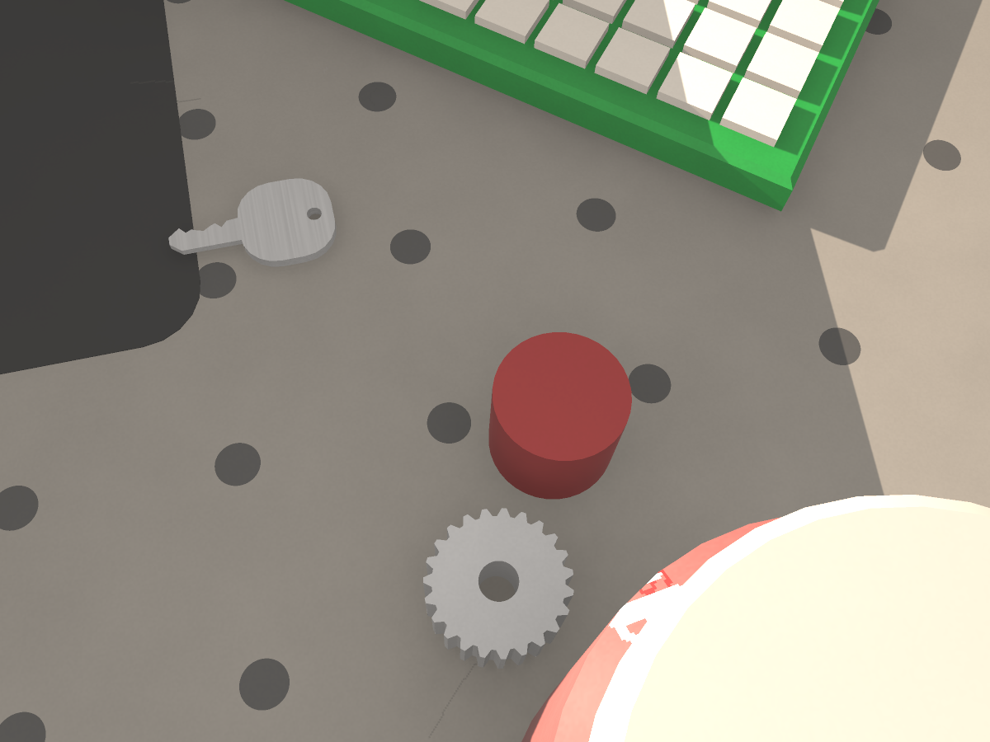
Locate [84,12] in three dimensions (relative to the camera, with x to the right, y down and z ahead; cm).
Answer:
(-12.5, -10.9, 29.1)

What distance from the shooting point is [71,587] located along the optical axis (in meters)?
0.220

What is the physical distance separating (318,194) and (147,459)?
0.276 feet

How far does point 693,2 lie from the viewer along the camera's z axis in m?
0.283

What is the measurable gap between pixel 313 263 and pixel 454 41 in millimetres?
77

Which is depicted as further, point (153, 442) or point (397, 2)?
point (397, 2)

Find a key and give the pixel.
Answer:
(271, 225)

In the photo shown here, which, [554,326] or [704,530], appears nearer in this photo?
[704,530]

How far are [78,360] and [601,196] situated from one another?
0.146 meters

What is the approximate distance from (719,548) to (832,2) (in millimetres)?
220

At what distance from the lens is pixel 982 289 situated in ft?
0.860

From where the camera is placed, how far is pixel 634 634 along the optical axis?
4.55 inches

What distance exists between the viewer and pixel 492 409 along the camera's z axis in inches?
8.51

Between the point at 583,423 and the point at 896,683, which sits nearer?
the point at 896,683

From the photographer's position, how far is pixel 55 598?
0.719 ft

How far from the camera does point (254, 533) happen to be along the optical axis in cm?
22.7

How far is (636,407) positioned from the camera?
0.244 m

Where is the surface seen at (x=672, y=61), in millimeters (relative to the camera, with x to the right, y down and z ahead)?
(51, -88, 273)
